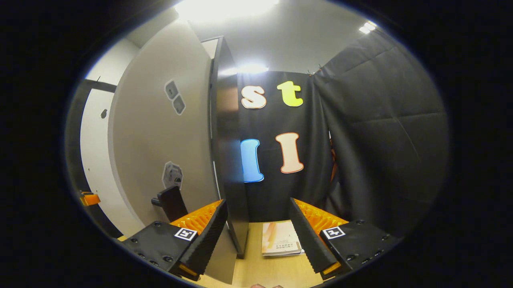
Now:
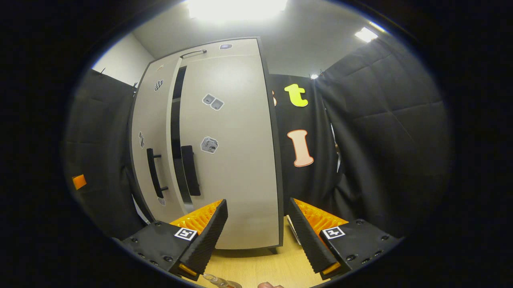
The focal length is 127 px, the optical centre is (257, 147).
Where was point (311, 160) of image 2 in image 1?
[301, 166]
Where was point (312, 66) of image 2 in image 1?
[311, 61]
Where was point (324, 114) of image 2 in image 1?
[321, 115]
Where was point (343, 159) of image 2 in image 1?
[338, 166]
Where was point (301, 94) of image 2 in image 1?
[296, 92]
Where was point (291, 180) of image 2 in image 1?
[276, 187]
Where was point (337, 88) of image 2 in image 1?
[336, 85]
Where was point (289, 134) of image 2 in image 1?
[277, 137]
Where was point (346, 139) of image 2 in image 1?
[342, 144]
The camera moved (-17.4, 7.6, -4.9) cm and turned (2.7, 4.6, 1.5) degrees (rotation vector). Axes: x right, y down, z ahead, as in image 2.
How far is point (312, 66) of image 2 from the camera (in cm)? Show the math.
In image 1: (311, 61)
Lens distortion: too large to triangulate
Depth ≈ 113.7 cm
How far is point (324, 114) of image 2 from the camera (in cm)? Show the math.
In image 1: (321, 115)
Lens distortion: too large to triangulate
Depth ≈ 100.6 cm
